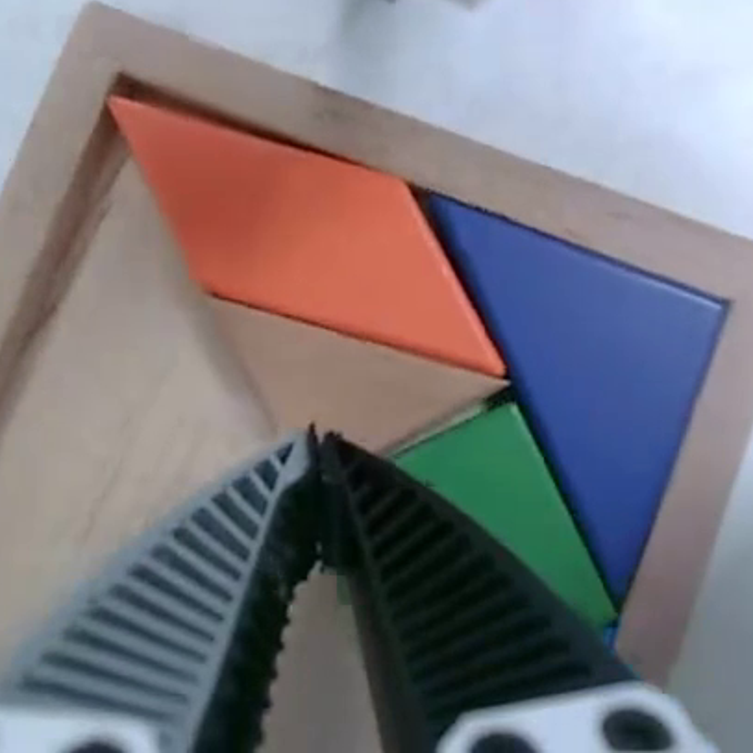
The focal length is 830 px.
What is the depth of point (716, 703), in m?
0.125
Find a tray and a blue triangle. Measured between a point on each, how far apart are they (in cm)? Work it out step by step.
Tray: pixel (419, 141), depth: about 12.9 cm
Blue triangle: pixel (589, 363), depth: about 12.5 cm
Difference across the image: about 4.2 cm
Depth difference = 12.9 - 12.5 = 0.4 cm
Straight-line distance = sqrt(difference across the image^2 + depth difference^2) = sqrt(4.2^2 + 0.4^2) = 4.2 cm
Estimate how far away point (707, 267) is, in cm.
12.7
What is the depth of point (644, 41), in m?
0.135
